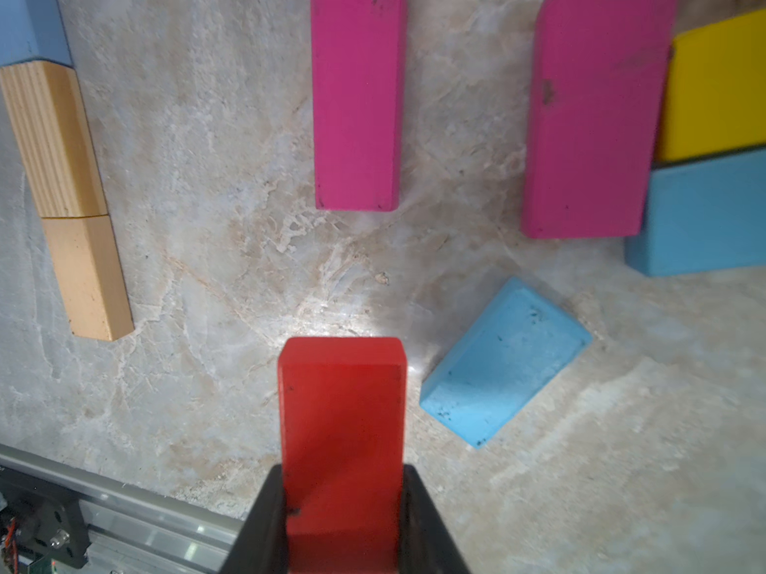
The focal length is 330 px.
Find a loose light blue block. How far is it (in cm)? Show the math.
Location: (504, 362)
Edge pixels: (450, 430), (554, 305)
Span in the image = √((554 - 450)² + (430 - 305)²) = 163 px
Physical span ≈ 5.8 cm
Depth = focal length × physical span / span in the image = 330 × 5.8 / 163 = 11.7 cm
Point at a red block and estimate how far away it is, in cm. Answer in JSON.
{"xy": [342, 409], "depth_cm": 7.5}
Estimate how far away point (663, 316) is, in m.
0.113
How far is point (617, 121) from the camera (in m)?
0.092
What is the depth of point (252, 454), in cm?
18.6
